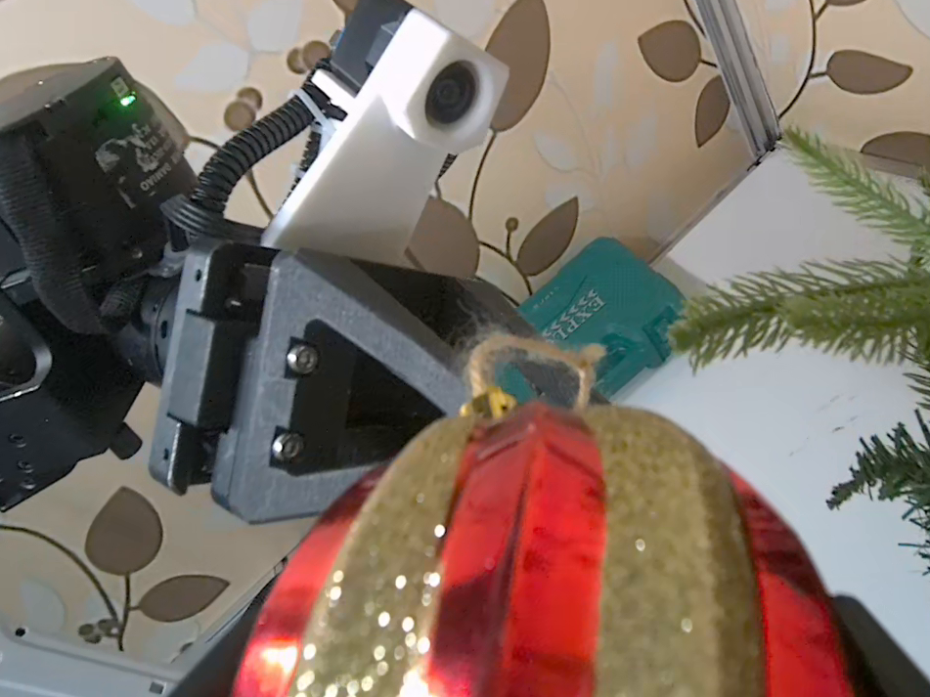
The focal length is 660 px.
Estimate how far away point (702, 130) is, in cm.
89.6
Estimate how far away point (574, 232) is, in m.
0.851
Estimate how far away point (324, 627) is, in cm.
6.7
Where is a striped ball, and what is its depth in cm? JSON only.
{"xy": [541, 677], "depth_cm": 6.0}
